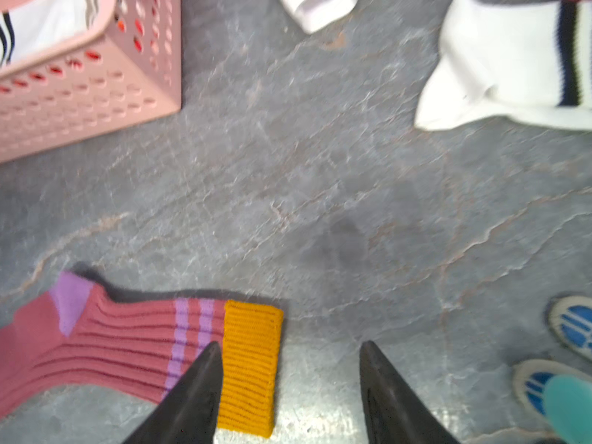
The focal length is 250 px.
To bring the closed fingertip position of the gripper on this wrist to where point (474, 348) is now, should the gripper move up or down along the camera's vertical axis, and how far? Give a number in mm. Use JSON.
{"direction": "down", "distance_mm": 20}

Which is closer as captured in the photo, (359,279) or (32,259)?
(359,279)

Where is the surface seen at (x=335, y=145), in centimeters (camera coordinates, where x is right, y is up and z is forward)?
(2.9, 5.4, 18.6)

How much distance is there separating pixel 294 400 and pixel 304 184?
0.440 ft

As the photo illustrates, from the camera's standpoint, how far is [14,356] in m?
0.198

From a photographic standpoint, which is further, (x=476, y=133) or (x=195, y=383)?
(x=476, y=133)

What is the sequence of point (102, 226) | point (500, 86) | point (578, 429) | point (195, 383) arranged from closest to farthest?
1. point (195, 383)
2. point (578, 429)
3. point (500, 86)
4. point (102, 226)

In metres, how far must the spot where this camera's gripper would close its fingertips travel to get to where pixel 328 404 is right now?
0.085

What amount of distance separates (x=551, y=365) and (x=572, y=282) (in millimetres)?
44

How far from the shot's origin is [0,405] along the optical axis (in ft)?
0.628

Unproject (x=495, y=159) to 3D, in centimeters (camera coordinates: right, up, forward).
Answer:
(12.9, 3.8, 16.4)

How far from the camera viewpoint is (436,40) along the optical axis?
0.613ft

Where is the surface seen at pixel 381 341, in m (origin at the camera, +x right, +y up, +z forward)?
(0.053, -0.068, 0.157)

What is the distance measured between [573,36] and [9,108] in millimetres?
393

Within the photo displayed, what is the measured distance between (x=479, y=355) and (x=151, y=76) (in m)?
0.274

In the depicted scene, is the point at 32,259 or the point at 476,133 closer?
the point at 476,133

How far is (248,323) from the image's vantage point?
0.544ft

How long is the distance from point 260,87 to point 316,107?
5.3 cm

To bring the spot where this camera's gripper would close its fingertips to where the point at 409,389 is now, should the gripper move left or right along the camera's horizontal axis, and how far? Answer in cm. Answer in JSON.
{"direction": "right", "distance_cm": 3.5}

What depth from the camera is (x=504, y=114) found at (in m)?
0.161

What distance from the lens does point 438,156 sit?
17.1 centimetres

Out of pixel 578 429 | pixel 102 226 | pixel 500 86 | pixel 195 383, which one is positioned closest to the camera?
pixel 195 383

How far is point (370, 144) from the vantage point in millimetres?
182

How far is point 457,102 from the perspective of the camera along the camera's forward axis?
6.57 inches

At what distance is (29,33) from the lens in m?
0.232

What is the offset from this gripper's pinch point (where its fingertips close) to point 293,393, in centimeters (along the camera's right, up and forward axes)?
(0.1, -5.3, 6.4)

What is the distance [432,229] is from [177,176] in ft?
0.649
